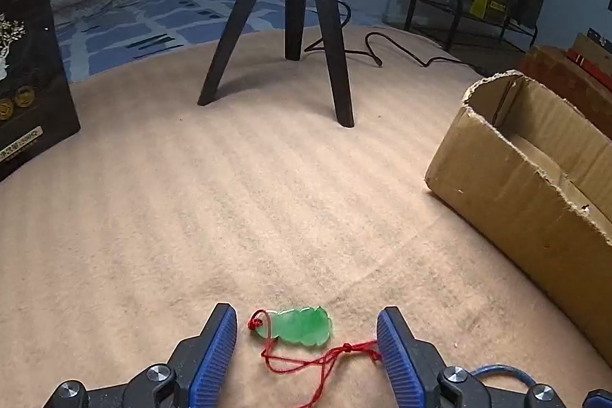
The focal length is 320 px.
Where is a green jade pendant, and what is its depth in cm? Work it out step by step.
Pixel: (307, 325)
Edges: (271, 330), (331, 324)
Apparent size = sqrt((331 - 271)^2 + (330 - 324)^2) = 60 px
Physical size: about 2.5 cm
Depth = focal length * physical size / apparent size = 320 * 2.5 / 60 = 13.3 cm
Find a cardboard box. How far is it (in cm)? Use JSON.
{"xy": [522, 165], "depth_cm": 11.9}
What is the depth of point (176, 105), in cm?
22.8
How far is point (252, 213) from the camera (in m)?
0.16
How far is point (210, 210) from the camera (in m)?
0.16
